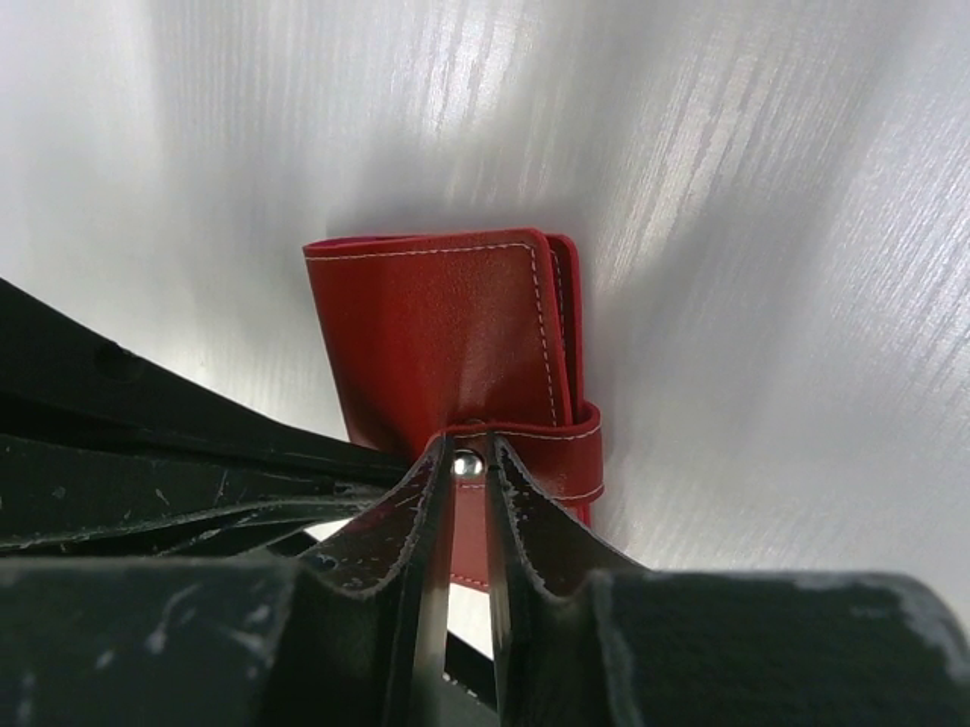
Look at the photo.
Measured only along the gripper's pointing direction, how far away from the fingertips is the red holder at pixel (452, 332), in inches?
Answer:
0.7 inches.
